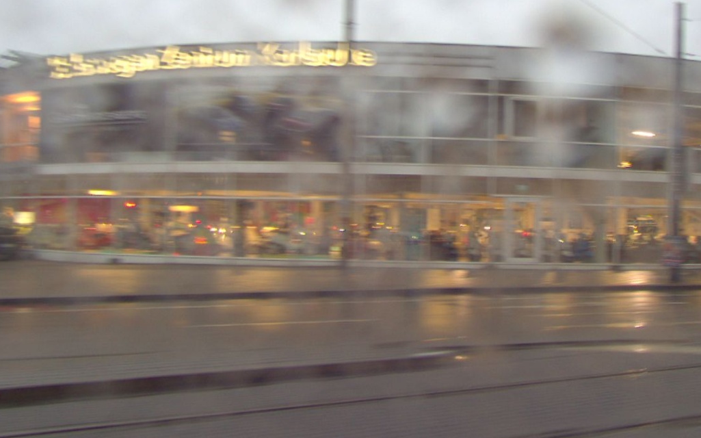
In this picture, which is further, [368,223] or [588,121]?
[588,121]

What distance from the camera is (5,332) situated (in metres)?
9.22

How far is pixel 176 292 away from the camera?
1499 cm

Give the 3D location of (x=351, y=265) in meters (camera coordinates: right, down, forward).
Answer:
(0.04, 1.50, 22.24)

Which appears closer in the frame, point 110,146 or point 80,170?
point 110,146

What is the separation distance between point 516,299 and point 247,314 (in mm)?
13448

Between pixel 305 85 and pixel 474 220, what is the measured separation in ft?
23.1

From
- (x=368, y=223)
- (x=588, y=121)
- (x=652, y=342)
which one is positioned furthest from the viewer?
(x=588, y=121)

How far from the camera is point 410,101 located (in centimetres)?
2256

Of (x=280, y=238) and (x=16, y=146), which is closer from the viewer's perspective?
(x=280, y=238)

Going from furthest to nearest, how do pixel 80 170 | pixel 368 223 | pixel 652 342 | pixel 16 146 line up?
pixel 16 146, pixel 80 170, pixel 368 223, pixel 652 342

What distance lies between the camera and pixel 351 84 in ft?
72.3

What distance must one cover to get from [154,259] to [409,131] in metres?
9.52

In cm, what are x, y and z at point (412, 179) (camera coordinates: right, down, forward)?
(218, -130, 2330)

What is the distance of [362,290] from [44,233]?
13.5m

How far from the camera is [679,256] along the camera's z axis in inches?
923

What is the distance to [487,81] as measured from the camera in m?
23.4

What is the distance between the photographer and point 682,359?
7.07 m

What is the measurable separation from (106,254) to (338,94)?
9.89 meters

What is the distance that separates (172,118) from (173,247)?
467 centimetres

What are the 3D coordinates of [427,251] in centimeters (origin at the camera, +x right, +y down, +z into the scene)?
(256, 104, 2216)

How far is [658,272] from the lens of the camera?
19438 millimetres

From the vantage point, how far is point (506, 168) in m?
22.3
